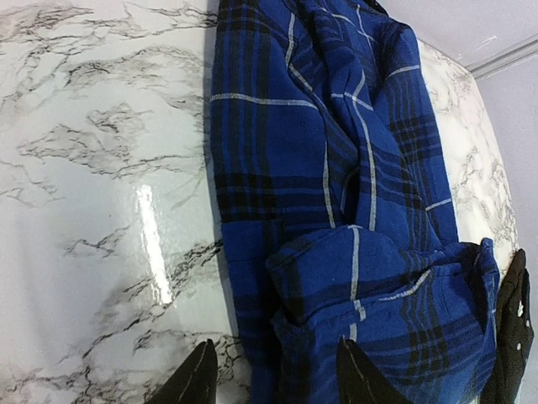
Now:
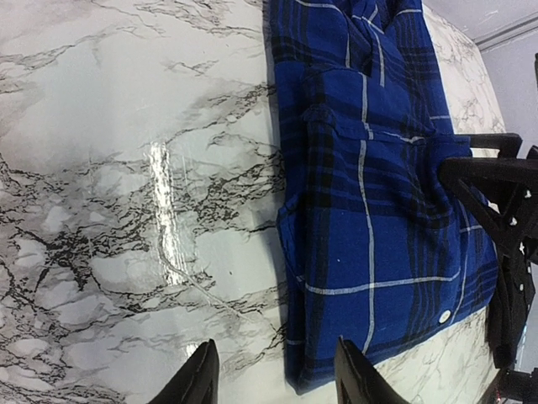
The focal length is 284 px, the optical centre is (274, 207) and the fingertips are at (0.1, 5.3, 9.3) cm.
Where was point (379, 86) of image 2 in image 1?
[373, 232]
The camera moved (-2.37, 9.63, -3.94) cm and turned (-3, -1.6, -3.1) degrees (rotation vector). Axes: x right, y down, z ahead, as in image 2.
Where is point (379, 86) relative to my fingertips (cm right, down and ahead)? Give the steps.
In image 1: (373, 232)
Lens distortion: too large to triangulate
Depth by eye ≈ 18.6 cm
Right of the camera ≈ 7.7 cm
Down from the camera ≈ -8.9 cm
Offset = (right, down, depth) - fingertips = (7.7, -8.9, 18.6) - (0.1, 5.3, 9.3) = (7.6, -14.2, 9.3) cm
If I closed now, would that point be between the fingertips? no
